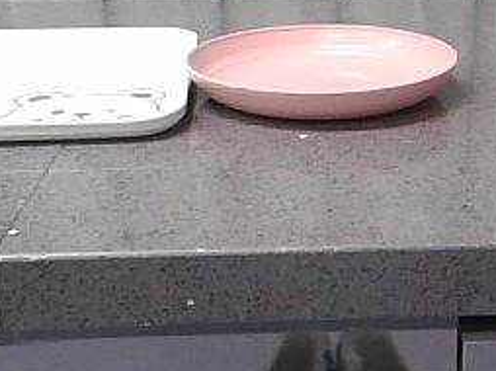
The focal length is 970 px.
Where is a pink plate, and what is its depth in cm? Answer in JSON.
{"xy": [293, 73], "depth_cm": 74.2}
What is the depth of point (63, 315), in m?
0.473
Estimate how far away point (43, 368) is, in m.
0.489
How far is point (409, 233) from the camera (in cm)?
49.0
